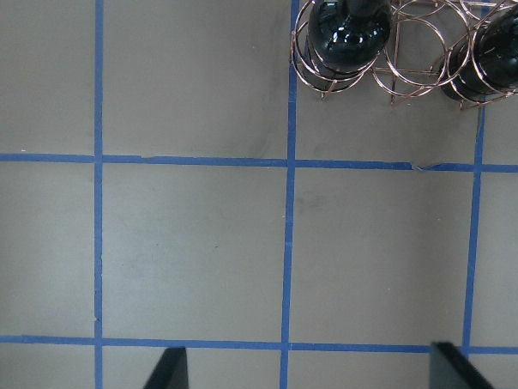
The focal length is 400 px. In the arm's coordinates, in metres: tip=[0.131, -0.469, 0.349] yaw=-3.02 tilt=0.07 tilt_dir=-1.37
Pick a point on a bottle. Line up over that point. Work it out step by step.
Bottle: at (347, 30)
Spot straight below the gripper: (288, 245)
Gap right in the image ≈ 0.047 m
Gap up in the image ≈ 0.194 m
Image right, in the arm's axes = (cos(yaw), sin(yaw)) = (cos(-3.02), sin(-3.02)) = (-0.993, -0.121)
Image up, in the arm's axes = (-sin(yaw), cos(yaw)) = (0.121, -0.993)
Move = gap right × image right + gap up × image up = 0.047 × (-0.993, -0.121) + 0.194 × (0.121, -0.993) = (-0.023, -0.198) m
Goal = tip + move = (0.131, -0.469) + (-0.023, -0.198) = (0.108, -0.667) m
Length of the move = √((-0.023)² + (-0.198)²) = 0.199 m
Lined up already (within 0.02 m)? 0.199 ≥ 0.02, so no
